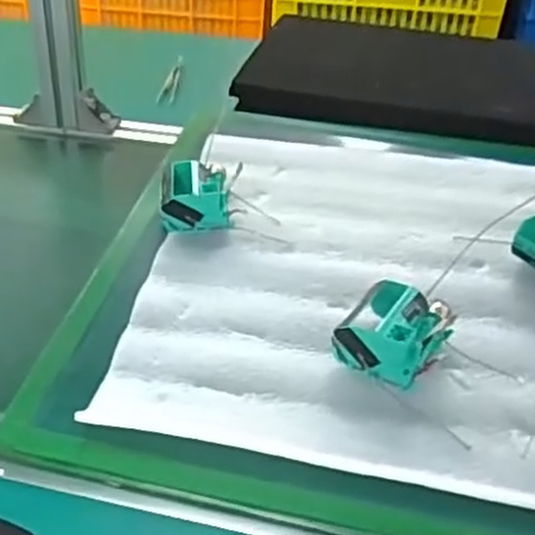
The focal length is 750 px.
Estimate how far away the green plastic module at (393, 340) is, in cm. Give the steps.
Opposite edges: (349, 313), (440, 354)
Real size ≈ 6.7 cm
Size in pixels = √((440 - 349)² + (354 - 313)²) = 100 px
Distance from the camera = focal length × real size / size in pixels = 750 × 6.7 / 100 = 50.2 cm
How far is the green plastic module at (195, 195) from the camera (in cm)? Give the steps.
Opposite edges: (195, 159), (195, 231)
Real size ≈ 6.1 cm
Size in pixels = 231 - 159 = 72 px
Distance from the camera = focal length × real size / size in pixels = 750 × 6.1 / 72 = 63.5 cm
